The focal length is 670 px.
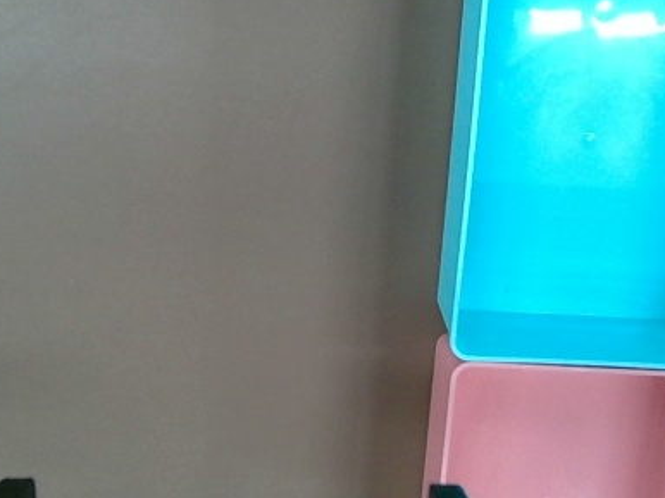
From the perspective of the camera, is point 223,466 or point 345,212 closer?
point 345,212

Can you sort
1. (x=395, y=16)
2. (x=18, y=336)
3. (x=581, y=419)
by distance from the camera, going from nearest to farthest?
1. (x=395, y=16)
2. (x=18, y=336)
3. (x=581, y=419)

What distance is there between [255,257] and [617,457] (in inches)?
14.50

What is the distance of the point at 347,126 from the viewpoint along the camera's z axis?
544mm

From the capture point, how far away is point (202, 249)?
1.831 feet

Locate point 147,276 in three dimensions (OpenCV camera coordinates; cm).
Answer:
(-15.9, 2.4, 56.0)

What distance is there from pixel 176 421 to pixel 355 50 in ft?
1.159

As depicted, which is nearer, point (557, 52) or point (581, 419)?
point (557, 52)

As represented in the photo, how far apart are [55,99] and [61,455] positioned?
0.318 meters

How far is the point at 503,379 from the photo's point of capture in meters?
0.592

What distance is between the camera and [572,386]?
596 millimetres

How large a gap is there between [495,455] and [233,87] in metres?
0.394

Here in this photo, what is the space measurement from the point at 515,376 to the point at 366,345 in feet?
0.439

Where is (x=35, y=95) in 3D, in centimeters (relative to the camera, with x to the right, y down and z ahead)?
(-24.4, -12.6, 52.8)

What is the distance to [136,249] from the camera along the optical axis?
0.555 metres

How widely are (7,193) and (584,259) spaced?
48.9cm

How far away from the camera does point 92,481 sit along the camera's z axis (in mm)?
594

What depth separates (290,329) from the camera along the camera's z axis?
0.575 m

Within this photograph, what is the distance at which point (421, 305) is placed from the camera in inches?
22.65

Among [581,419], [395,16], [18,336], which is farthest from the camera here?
[581,419]

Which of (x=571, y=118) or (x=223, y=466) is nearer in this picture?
(x=571, y=118)

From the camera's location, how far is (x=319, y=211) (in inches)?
21.90

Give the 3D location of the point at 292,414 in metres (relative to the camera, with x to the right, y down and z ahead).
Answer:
(-0.037, 0.147, 0.590)
